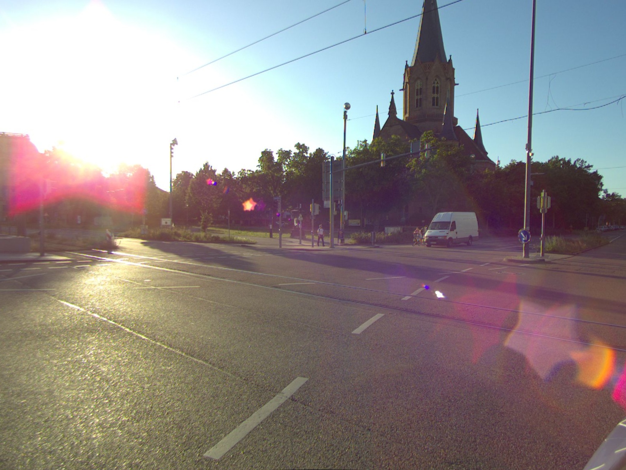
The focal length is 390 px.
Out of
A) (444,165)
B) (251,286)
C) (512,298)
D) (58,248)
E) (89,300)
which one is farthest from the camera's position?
(444,165)

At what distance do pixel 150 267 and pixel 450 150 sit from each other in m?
39.0

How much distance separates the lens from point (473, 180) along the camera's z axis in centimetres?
5438

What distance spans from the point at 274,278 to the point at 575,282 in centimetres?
802

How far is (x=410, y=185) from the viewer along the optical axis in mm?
56244

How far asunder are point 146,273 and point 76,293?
328 cm

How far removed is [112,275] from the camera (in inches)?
406

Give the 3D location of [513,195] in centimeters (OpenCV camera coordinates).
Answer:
(3301, -620, 6314)

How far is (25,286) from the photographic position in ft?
27.4

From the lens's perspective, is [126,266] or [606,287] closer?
[606,287]

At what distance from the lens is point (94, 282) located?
9.14 metres

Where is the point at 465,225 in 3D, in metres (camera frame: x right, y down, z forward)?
(12.40, -0.80, 31.48)

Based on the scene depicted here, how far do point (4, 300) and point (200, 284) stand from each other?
3.61m

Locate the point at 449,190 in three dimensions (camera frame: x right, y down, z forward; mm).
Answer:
(18288, -5782, 51709)

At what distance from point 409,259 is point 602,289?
8.30 m

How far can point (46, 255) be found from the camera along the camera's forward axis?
15033 mm

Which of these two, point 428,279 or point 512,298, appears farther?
point 428,279

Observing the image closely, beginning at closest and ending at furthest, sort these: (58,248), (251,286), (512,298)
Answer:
1. (512,298)
2. (251,286)
3. (58,248)

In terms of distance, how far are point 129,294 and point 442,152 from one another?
4202 centimetres

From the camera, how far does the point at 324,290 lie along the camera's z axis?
8.72 m

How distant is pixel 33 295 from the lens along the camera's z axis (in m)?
7.38

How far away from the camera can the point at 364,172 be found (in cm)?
5758

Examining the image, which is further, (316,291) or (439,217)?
(439,217)
